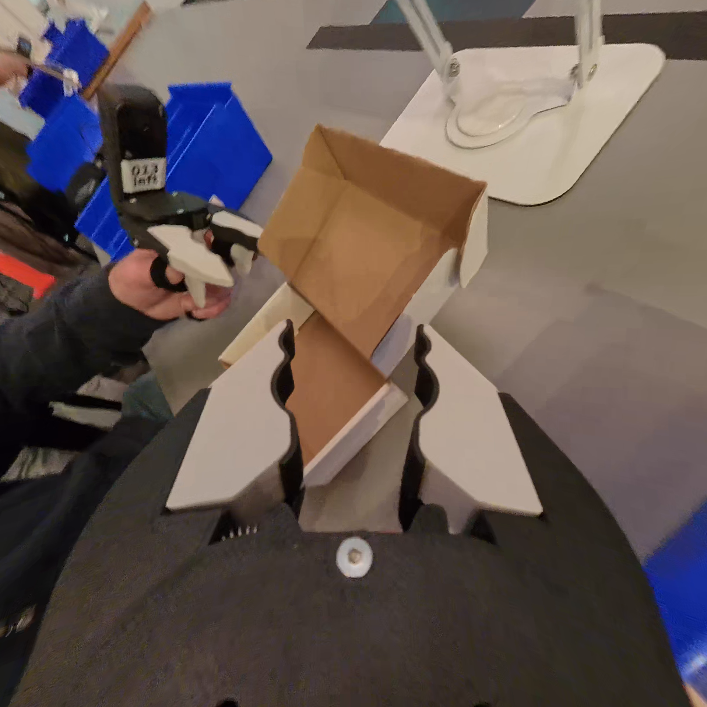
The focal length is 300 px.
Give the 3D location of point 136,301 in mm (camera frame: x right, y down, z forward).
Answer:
(-236, -57, 323)

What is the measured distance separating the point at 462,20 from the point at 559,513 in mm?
560

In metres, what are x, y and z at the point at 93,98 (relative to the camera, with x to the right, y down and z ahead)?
(-1.115, -1.093, 1.271)

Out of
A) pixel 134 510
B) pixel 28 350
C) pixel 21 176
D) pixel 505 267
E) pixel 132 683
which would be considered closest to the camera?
pixel 132 683

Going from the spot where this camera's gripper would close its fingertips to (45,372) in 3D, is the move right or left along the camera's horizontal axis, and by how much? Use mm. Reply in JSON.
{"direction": "left", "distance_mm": 382}

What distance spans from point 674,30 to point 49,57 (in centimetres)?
207.9

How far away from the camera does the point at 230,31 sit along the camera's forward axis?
747mm

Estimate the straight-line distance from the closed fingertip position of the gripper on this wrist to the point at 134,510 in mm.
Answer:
113

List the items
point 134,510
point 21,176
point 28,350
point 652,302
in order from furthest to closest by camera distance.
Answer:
point 21,176 > point 28,350 > point 652,302 > point 134,510

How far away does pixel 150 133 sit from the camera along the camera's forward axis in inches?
9.83

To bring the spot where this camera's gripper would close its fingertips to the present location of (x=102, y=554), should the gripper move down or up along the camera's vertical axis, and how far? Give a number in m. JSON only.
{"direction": "down", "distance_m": 0.051}

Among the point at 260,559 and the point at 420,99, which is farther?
the point at 420,99

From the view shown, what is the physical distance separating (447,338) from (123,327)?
0.37m

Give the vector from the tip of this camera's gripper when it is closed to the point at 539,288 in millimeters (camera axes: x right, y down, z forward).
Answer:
(148, -37, 85)

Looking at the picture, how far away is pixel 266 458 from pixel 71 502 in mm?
343

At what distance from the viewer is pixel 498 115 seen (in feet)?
0.96

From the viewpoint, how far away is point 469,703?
37mm

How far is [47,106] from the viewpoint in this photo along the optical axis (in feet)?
4.20

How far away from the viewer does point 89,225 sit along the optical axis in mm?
497

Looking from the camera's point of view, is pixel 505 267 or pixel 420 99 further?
pixel 420 99

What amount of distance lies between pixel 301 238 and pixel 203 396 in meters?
0.20

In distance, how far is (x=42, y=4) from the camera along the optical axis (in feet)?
6.62

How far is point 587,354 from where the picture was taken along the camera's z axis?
0.21 metres

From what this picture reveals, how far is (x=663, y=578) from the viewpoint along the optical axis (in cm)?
13.4

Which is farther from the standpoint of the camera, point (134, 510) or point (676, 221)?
point (676, 221)

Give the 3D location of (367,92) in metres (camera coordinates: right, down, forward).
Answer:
(0.019, -0.367, 0.417)

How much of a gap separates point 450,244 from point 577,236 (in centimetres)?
12.7
